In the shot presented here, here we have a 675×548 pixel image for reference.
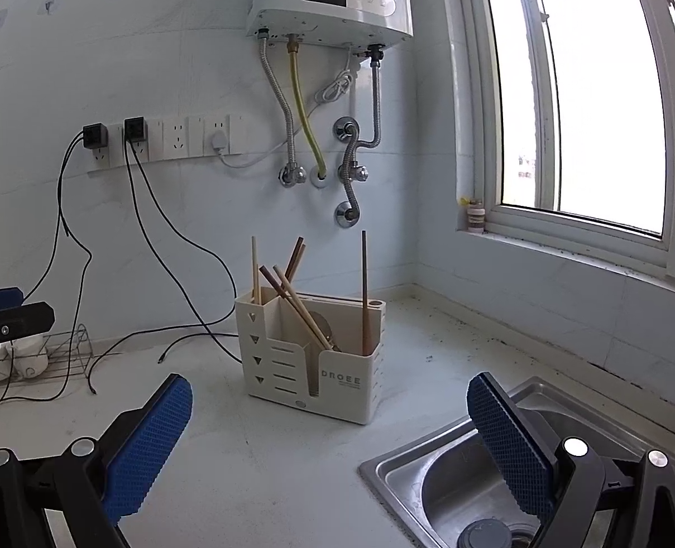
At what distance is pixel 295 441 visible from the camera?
16.73 inches

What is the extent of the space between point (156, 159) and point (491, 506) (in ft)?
2.70

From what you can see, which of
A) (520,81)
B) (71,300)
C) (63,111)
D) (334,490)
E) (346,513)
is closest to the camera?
(346,513)

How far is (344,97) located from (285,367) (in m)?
0.62

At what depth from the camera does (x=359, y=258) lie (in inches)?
34.10

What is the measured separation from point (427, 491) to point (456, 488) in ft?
0.21

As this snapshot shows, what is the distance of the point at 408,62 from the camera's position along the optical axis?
78.2 centimetres

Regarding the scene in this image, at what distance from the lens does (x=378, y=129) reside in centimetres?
73.1

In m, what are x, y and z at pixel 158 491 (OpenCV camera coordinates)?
(-0.214, 0.262, 0.309)

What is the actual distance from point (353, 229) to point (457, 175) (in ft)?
0.94

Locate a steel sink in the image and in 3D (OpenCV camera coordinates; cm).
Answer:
(475, 493), at (19.3, 29.9, 37.1)

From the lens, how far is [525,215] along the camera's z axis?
673mm

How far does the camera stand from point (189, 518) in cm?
28.1

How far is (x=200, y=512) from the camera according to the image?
0.29 meters

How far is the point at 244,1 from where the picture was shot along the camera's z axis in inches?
22.43

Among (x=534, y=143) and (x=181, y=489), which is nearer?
(x=181, y=489)

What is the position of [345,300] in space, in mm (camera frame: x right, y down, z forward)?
(11, 37, 483)

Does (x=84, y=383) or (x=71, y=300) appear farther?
(x=71, y=300)
